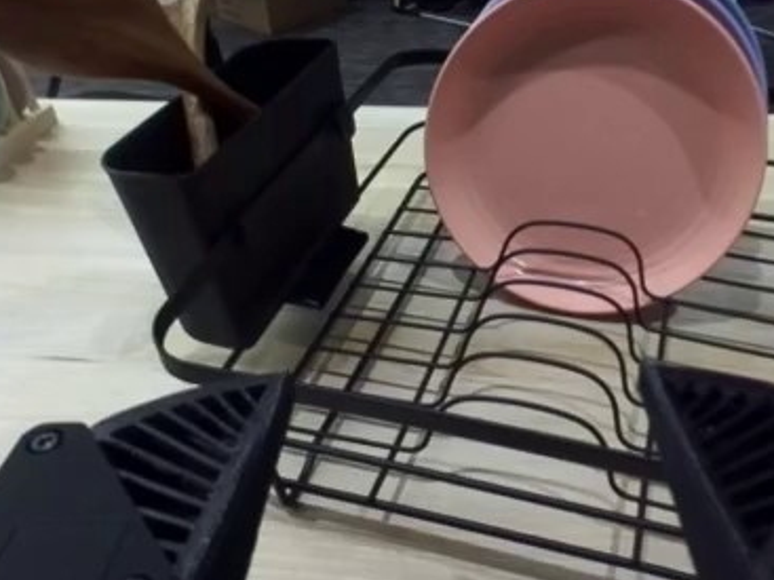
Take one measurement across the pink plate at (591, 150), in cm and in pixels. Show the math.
True size ~ 17.3 cm
Edges: (424, 130), (766, 130)
Size in pixels = 766 - 424 = 342 px
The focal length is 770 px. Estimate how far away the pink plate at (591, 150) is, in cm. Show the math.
Distance = focal length * true size / size in pixels = 770 * 17.3 / 342 = 39.0 cm
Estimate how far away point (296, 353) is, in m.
0.413
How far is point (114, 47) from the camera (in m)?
0.310
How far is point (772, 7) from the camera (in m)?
3.173
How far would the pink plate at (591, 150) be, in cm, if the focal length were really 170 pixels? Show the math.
Distance = focal length * true size / size in pixels = 170 * 17.3 / 342 = 8.6 cm
